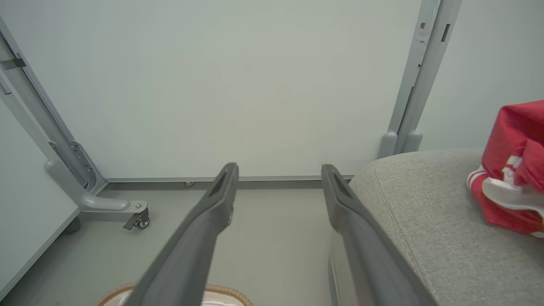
[request] The point at (87,89) is how far from the point at (490,54) in meters?
[reply] 1.013
[request] How far apart, point to point, are the point at (504,85) and the point at (447,148) in meters?
[reply] 0.200
[request] Please tell me whether the point at (425,273) or the point at (447,148) is farther from the camera.
[reply] point at (447,148)
[request] Say which is nearer to the lens: the point at (369,245) or the point at (504,85).
[reply] point at (369,245)
[request] The point at (87,89) — depth in meters?
[reply] 0.548
[request] Estimate how far from the lens the point at (490,54) is. In meters, please.
[reply] 0.452
